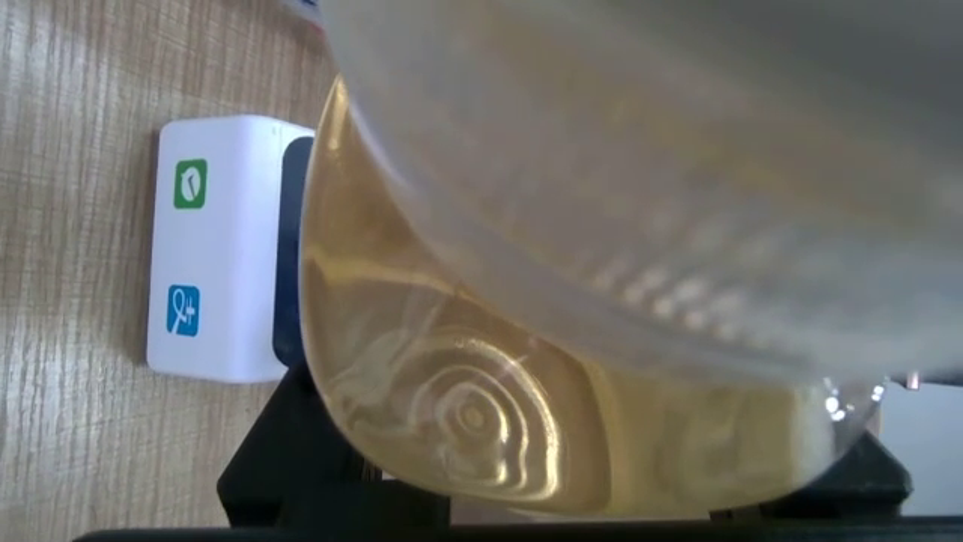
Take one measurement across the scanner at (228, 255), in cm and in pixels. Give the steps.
Real size ≈ 9.0 cm
Edge pixels: (223, 381), (234, 116)
Apparent size = √((234 - 223)² + (381 - 116)²) = 265 px
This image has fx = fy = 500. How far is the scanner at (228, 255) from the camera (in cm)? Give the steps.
Distance from the camera = focal length × real size / apparent size = 500 × 9.0 / 265 = 17.0 cm
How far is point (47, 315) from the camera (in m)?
0.160
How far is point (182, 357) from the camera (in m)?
0.172
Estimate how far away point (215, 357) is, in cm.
16.7
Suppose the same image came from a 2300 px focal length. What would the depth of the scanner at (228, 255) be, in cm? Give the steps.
Distance from the camera = focal length × real size / apparent size = 2300 × 9.0 / 265 = 78.1 cm
